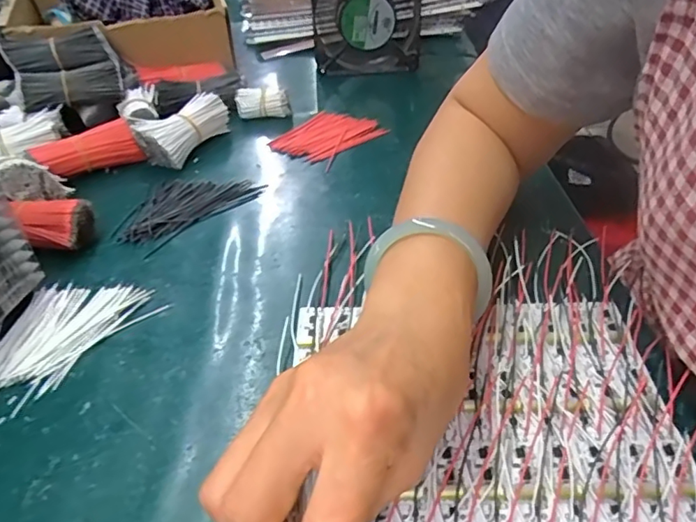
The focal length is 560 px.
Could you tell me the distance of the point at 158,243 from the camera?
16.32 inches

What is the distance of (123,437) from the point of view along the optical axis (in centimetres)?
28.7

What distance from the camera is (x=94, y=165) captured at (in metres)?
0.489

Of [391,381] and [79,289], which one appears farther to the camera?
[79,289]

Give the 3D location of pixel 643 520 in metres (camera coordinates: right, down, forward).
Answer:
(0.130, 0.114, 0.240)

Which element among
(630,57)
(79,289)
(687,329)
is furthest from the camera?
(79,289)

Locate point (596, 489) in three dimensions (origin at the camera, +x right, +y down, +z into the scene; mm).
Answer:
(113, 104, 249)

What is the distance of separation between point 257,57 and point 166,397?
1.639 ft

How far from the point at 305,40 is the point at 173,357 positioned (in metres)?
0.501

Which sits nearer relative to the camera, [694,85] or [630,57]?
[694,85]

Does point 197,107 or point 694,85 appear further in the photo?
point 197,107

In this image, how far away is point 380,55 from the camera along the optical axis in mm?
644

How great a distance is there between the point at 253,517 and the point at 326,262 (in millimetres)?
220

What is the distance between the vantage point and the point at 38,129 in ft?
1.636

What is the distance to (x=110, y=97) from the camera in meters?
0.538

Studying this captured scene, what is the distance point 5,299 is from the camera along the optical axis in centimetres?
34.5

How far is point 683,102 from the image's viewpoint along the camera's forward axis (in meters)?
0.238

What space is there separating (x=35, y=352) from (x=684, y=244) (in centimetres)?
34.4

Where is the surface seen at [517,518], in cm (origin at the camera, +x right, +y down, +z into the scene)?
(7.5, 11.4, 24.3)

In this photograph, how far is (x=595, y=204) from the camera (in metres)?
0.838

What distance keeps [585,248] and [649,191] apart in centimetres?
13.6

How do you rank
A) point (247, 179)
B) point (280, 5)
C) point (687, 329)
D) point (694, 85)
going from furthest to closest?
point (280, 5)
point (247, 179)
point (687, 329)
point (694, 85)

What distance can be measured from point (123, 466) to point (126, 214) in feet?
0.738
